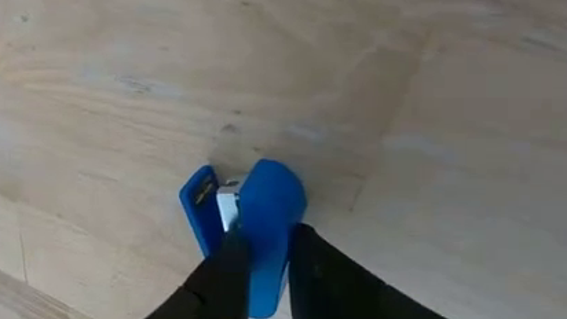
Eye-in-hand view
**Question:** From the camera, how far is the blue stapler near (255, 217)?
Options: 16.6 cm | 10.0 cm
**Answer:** 10.0 cm

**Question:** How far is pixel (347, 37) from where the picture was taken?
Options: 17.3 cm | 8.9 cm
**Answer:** 8.9 cm

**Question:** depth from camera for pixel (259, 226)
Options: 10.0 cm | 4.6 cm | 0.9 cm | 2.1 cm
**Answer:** 10.0 cm

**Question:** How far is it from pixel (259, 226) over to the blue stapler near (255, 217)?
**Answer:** 0.2 cm

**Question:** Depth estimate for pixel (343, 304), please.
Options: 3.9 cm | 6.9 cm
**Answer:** 6.9 cm

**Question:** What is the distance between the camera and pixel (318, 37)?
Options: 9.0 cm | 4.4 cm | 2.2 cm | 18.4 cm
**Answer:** 9.0 cm

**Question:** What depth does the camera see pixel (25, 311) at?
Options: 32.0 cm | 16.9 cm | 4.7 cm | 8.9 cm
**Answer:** 16.9 cm

